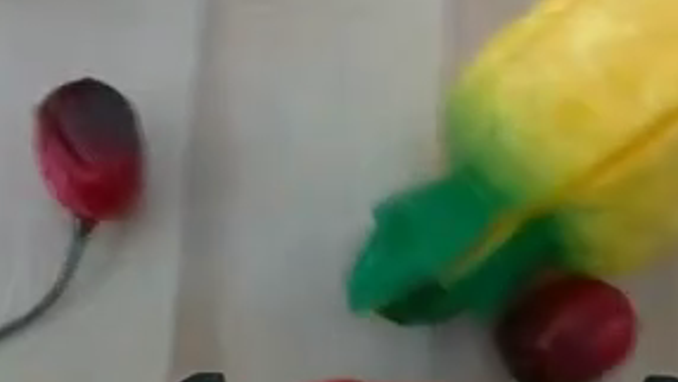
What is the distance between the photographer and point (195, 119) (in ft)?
0.468

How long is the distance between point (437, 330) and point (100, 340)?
0.060 metres

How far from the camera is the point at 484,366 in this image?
140 millimetres

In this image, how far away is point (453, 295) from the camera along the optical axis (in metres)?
0.120

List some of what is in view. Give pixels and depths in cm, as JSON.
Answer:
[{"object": "lemon", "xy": [631, 88], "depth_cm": 11.1}, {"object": "cherry", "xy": [565, 330], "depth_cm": 12.7}]

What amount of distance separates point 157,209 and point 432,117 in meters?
0.055

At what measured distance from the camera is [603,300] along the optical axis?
0.422ft

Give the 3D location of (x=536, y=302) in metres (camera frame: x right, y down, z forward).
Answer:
(0.034, 0.019, 0.130)

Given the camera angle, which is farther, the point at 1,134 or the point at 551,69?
the point at 1,134

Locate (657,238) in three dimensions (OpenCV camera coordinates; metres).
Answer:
(0.050, 0.008, 0.119)

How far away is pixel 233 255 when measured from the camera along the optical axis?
13.8cm

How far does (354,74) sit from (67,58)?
5.2cm

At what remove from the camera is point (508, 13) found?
159 mm

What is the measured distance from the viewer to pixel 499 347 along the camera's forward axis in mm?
141

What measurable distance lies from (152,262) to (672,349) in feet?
0.333

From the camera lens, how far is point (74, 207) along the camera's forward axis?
0.406ft
